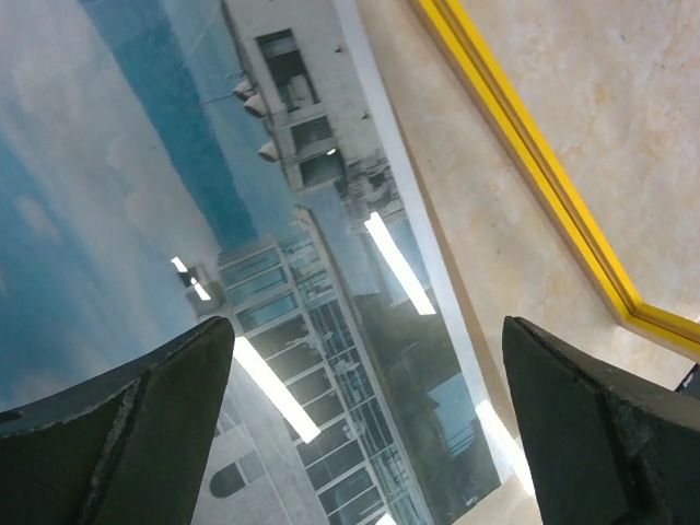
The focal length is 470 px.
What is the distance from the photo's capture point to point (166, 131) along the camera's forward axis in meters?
0.247

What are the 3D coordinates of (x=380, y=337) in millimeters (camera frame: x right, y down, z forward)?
(19, 48, 301)

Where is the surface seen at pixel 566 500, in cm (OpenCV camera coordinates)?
(4.6, 5.1, 9.9)

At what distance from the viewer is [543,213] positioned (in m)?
0.357

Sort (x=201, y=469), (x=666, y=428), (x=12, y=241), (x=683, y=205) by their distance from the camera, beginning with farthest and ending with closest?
(x=683, y=205) → (x=12, y=241) → (x=201, y=469) → (x=666, y=428)

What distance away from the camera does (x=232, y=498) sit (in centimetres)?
26.8

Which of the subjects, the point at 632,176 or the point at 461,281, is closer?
the point at 461,281

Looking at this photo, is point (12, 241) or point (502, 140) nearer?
point (12, 241)

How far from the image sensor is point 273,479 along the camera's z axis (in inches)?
10.92

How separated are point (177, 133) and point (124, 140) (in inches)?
1.02

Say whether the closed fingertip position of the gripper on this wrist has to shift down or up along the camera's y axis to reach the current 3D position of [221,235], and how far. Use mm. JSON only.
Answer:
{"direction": "up", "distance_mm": 34}

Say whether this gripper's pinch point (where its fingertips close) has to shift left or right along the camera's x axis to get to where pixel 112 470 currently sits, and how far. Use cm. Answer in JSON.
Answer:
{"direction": "left", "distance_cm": 4.5}

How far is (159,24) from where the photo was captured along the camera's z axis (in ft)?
0.798

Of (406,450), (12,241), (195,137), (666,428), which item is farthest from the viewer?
(406,450)

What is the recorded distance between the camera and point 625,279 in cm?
38.3

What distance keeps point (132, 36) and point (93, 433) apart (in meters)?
0.226

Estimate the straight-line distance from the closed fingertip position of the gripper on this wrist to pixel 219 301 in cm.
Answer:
13.6

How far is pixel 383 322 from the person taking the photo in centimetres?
30.1

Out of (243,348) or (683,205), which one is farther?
(683,205)

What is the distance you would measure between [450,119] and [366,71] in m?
0.068

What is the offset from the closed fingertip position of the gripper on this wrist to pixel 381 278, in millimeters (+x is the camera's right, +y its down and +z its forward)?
(15, -9, 151)

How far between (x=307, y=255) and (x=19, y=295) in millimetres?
143

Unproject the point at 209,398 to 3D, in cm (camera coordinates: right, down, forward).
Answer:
(-3.8, 3.7, 12.9)

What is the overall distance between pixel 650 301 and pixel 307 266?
322mm

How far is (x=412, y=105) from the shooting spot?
0.307m

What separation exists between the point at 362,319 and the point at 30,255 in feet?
0.584

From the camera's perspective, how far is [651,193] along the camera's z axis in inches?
15.96
